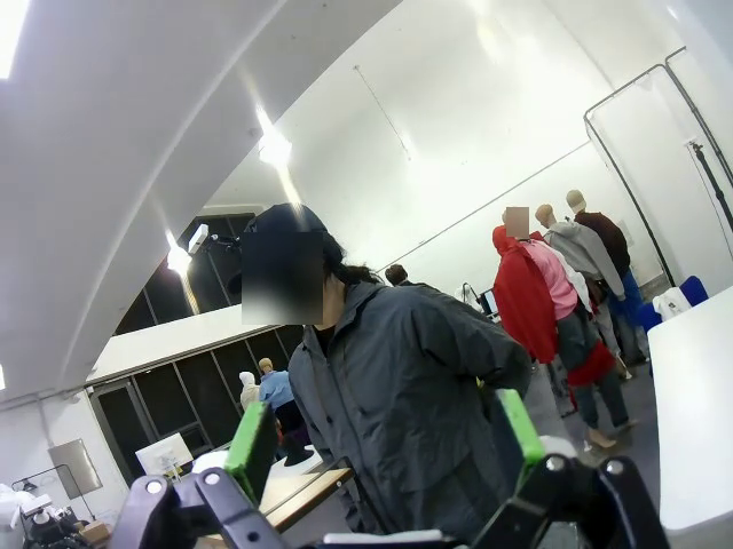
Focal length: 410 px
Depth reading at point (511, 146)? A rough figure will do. 16 ft
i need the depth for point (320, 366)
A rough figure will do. 3 ft
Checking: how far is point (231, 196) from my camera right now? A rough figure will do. 22 ft
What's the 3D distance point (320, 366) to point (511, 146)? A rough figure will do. 17 ft
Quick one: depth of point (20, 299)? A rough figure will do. 7 ft
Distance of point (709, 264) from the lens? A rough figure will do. 8 ft
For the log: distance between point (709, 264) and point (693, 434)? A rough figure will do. 9 ft
